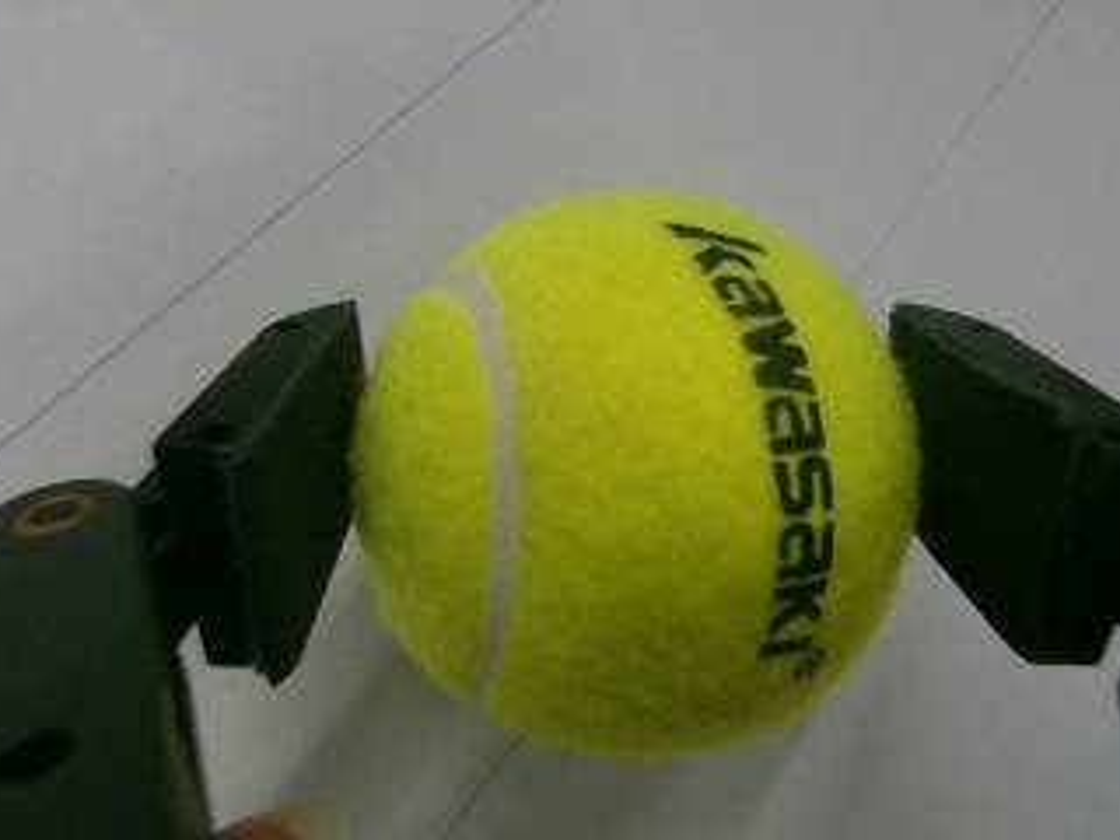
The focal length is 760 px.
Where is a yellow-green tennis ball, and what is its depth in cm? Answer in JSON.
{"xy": [638, 463], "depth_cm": 7.4}
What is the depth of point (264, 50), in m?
0.153
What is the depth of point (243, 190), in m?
0.141
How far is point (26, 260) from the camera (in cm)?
13.1
